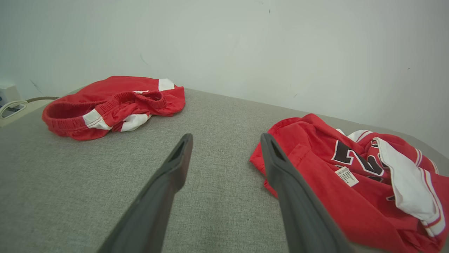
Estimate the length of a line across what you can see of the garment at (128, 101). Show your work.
Physical size ≈ 22.8 cm
Opposite edges: (44, 121), (183, 89)
Apparent size = √((183 − 44)² + (121 − 89)²) = 143 px
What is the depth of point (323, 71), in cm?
58.7
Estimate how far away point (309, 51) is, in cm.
55.8
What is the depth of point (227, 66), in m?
0.58
